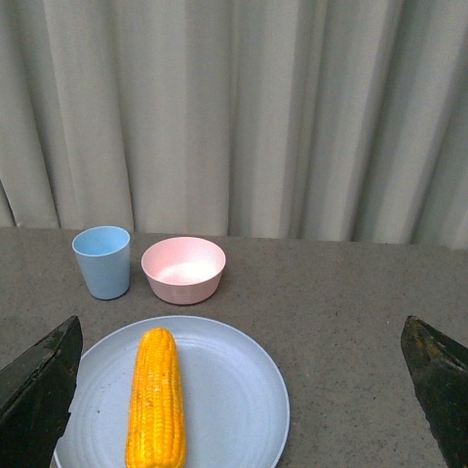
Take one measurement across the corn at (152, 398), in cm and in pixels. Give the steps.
Physical size ≈ 4.7 cm
Opposite edges: (131, 398), (182, 398)
Apparent size = 182 − 131 = 51 px
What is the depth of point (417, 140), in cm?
58.8
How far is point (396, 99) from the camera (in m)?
0.589
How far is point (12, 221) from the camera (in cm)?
73.3
